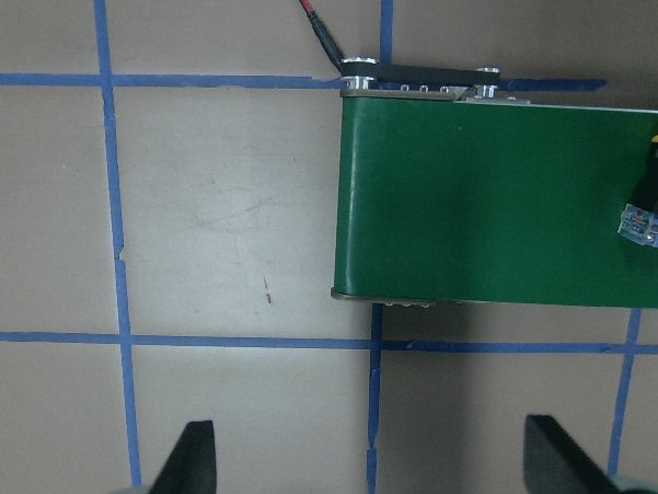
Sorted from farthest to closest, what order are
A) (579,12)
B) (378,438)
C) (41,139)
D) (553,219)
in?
(378,438) > (41,139) > (579,12) > (553,219)

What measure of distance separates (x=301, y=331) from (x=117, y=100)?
263 millimetres

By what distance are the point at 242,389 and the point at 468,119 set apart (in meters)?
0.323

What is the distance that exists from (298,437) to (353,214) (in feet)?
0.830

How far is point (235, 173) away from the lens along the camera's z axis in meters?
0.450

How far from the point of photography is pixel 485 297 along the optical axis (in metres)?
0.394

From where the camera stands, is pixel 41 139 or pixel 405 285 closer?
pixel 405 285

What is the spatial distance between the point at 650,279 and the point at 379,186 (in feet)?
0.728

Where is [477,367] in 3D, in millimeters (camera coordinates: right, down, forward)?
(143, 116, 488)

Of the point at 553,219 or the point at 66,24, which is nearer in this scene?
the point at 553,219

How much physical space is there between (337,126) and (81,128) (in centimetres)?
22.4

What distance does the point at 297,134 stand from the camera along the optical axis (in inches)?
17.39

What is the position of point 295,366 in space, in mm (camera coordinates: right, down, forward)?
(-33, 115, 490)

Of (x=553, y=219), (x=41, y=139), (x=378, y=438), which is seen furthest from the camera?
(x=378, y=438)

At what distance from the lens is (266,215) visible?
45.8cm

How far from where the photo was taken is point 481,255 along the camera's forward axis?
389mm

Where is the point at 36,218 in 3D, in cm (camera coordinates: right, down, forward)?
(-26.7, -2.6, 46.1)

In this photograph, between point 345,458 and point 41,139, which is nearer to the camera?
point 41,139

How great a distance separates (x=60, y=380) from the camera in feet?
1.630

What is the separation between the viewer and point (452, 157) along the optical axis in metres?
0.374

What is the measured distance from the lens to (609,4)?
416 mm

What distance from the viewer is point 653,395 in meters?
0.492

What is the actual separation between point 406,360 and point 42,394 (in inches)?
14.21
